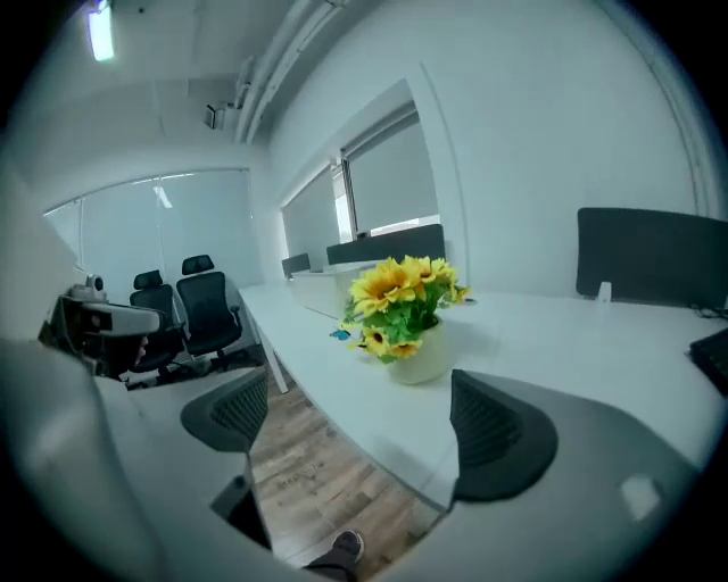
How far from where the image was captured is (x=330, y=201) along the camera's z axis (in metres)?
1.31

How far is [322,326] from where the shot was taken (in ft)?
1.50

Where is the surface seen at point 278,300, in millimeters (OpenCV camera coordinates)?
(-457, 68, 889)

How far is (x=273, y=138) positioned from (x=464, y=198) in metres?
2.44

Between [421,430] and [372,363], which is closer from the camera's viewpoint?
[421,430]

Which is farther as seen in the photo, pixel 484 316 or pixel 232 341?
pixel 232 341

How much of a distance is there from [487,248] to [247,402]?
2.361 feet

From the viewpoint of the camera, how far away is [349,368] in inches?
10.66

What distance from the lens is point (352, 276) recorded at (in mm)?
476

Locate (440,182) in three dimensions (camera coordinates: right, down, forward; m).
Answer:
(0.307, -0.412, 0.573)

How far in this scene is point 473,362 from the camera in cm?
22.5

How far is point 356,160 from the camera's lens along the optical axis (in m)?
1.08

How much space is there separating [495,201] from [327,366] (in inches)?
27.73

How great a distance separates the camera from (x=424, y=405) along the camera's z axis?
176 mm

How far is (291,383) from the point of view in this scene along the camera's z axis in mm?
1219

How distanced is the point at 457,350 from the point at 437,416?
5.46 inches

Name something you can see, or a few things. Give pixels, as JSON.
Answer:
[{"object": "flowers", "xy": [400, 298]}]

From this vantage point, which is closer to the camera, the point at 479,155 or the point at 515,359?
the point at 515,359
